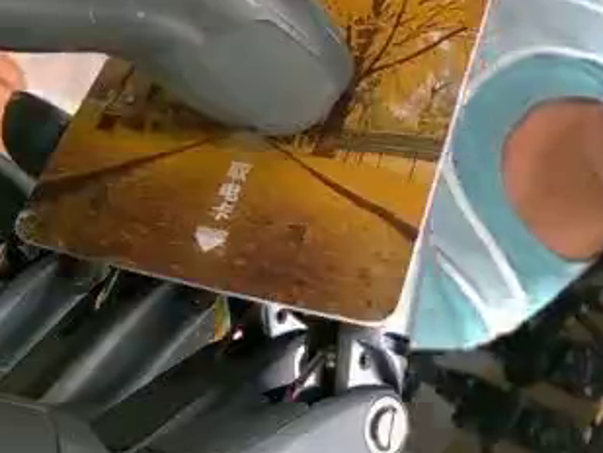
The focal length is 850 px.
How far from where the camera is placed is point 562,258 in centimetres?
73.8

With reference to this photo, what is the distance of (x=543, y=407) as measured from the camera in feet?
6.671

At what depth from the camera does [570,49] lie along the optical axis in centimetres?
77.2

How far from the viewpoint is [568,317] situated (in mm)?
2102

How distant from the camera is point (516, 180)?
73.1cm
